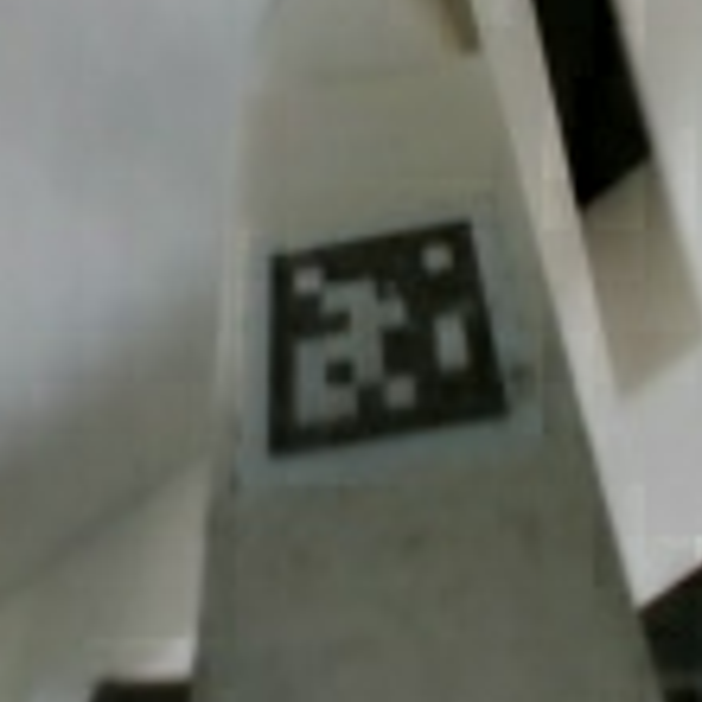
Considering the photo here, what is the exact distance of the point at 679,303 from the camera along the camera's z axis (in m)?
0.137

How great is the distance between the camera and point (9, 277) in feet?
0.530

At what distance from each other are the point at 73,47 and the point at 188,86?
0.017 metres

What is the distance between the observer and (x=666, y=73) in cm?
12.3

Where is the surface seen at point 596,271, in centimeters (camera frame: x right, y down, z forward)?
(3.5, -0.6, 14.5)

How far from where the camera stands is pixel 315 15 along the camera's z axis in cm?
13.3

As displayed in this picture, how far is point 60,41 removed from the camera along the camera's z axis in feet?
0.490

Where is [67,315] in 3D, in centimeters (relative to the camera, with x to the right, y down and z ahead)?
(-4.6, -0.3, 16.3)

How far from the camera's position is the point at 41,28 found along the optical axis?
14.9cm

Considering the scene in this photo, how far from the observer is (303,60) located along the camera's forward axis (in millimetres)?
134

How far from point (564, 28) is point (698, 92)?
0.026 meters

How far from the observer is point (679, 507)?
0.143 m

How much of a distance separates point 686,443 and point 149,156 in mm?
82

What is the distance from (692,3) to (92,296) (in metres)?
0.094

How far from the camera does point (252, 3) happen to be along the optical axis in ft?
0.476

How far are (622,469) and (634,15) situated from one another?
0.125 feet

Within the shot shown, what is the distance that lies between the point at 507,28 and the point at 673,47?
0.072ft

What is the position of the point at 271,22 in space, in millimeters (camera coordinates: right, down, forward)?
(-12, -27, 144)
